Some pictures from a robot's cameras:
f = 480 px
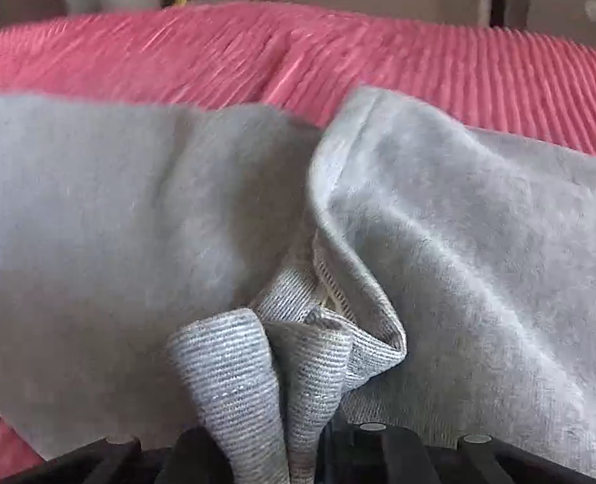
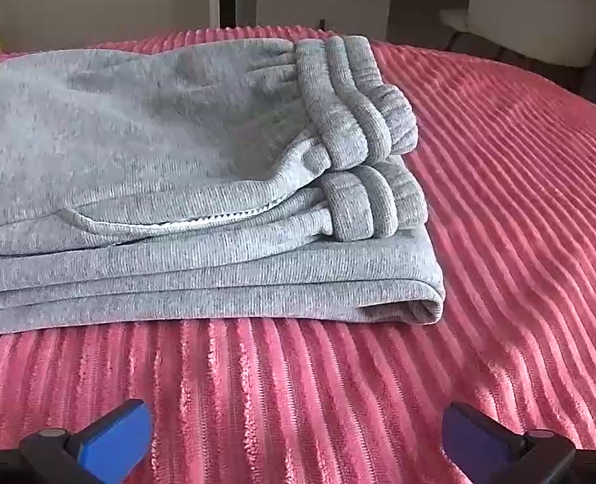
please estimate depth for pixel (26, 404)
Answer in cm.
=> I'd estimate 17.8 centimetres.
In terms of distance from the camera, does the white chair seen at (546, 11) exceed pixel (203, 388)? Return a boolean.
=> True
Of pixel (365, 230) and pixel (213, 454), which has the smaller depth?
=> Pixel (213, 454) is in front.
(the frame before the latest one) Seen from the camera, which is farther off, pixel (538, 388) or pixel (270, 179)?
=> Pixel (270, 179) is more distant.
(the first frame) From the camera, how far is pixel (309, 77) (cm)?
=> Roughly 41.6 centimetres from the viewpoint.
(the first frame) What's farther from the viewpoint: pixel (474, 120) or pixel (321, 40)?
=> Pixel (321, 40).
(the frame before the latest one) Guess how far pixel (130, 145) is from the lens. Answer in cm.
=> About 30.4 centimetres from the camera.
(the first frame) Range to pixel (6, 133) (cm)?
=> It's roughly 32.5 centimetres from the lens.
